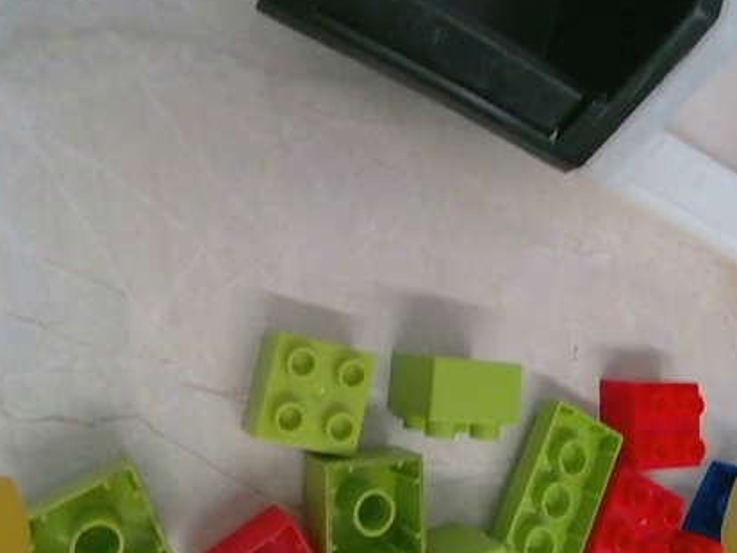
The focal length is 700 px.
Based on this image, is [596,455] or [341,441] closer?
[341,441]

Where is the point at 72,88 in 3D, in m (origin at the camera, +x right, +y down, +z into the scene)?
(-0.088, -0.056, 0.206)

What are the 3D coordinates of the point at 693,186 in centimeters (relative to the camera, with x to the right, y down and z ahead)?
(11.5, -3.2, 24.5)

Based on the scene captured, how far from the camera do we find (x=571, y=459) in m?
0.26

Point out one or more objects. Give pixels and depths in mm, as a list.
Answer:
- green legos (375, 509): 214 mm

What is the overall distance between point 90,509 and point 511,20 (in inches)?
8.67

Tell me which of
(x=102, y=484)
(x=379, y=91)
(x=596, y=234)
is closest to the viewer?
(x=102, y=484)

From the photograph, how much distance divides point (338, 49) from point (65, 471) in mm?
146

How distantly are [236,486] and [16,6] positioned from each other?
6.21 inches

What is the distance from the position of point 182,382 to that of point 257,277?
0.130ft

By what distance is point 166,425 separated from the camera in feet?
0.69

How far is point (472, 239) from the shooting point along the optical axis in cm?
25.5

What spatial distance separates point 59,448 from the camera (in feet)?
0.65

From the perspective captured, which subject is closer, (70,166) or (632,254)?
(70,166)

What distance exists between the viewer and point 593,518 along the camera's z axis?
0.25 metres

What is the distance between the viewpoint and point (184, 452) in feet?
0.69

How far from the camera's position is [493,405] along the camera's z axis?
0.715 ft

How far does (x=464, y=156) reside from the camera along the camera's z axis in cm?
25.7
